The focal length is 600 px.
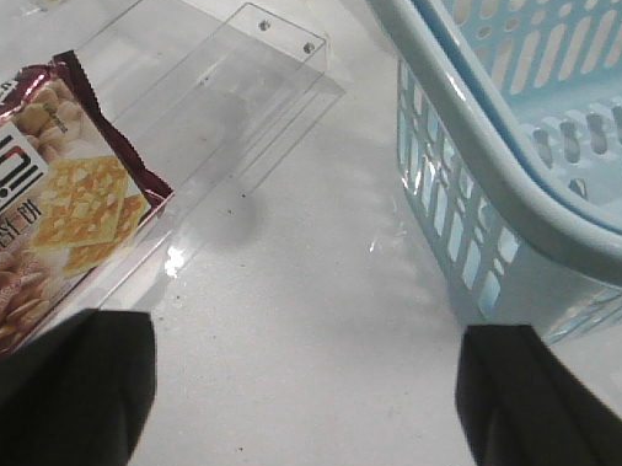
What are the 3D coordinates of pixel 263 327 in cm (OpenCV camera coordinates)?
(-2.9, 5.9, 37.7)

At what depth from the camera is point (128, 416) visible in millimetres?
98

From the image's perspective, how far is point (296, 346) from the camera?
371mm

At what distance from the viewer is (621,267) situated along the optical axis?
192 mm

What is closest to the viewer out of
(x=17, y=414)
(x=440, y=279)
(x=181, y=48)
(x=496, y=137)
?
(x=17, y=414)

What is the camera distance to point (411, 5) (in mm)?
248

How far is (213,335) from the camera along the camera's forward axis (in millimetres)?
376

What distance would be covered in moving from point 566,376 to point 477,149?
5.43 inches

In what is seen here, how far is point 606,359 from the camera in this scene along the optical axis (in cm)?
36.3

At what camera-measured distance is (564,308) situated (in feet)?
0.908

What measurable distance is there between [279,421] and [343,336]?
6.3 centimetres

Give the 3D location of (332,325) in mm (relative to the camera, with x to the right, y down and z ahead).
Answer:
(13, 57, 377)

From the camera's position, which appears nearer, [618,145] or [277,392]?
[277,392]

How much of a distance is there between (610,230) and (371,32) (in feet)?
1.185

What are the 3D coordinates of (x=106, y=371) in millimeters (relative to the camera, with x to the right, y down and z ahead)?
(-31, 21, 93)

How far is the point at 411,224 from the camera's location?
0.412 m

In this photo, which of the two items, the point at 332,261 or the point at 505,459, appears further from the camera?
the point at 332,261

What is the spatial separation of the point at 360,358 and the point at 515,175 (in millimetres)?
191

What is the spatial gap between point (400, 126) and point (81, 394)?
0.316 metres

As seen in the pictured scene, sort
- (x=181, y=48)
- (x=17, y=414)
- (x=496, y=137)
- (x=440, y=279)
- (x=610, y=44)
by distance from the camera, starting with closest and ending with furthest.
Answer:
1. (x=17, y=414)
2. (x=496, y=137)
3. (x=440, y=279)
4. (x=610, y=44)
5. (x=181, y=48)

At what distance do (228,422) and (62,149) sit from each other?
178 millimetres

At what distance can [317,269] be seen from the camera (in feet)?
1.302

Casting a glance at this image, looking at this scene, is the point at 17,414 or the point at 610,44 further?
the point at 610,44
